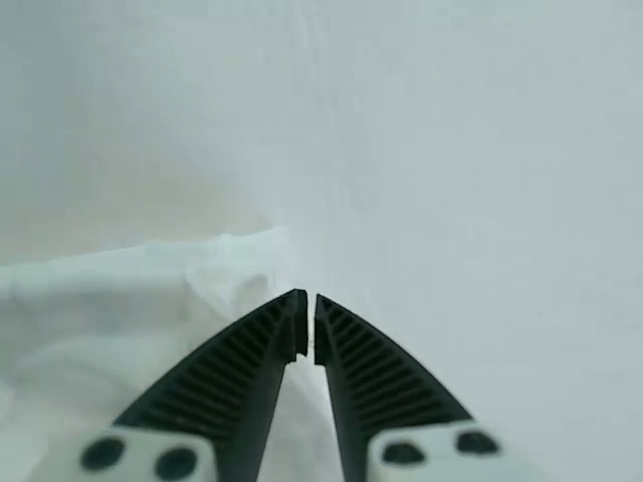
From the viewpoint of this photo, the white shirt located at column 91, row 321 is 179 mm away.
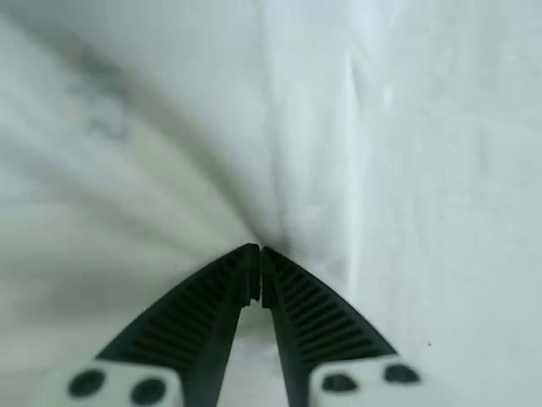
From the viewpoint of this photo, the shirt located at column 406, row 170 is 120 mm away.
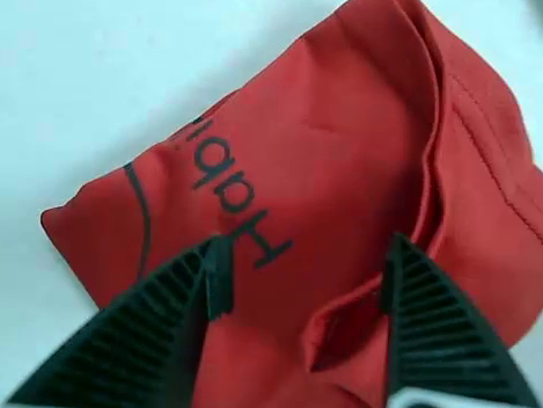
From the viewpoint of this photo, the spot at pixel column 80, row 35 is 210 mm away.
